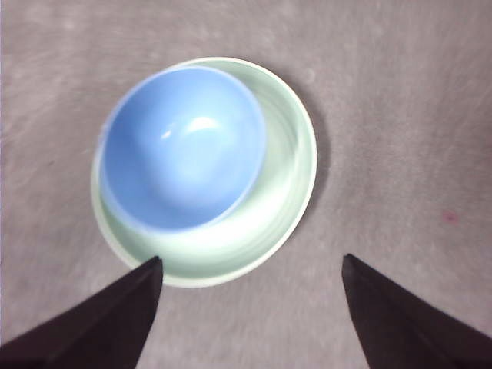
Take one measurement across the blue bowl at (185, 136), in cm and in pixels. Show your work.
Physical size ≈ 13.6 cm
Edges: (176, 231), (189, 67)
Size in pixels = √((189 - 176)² + (231 - 67)²) = 165 px
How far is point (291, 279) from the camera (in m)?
0.282
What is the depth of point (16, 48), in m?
0.418
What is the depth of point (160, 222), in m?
0.275
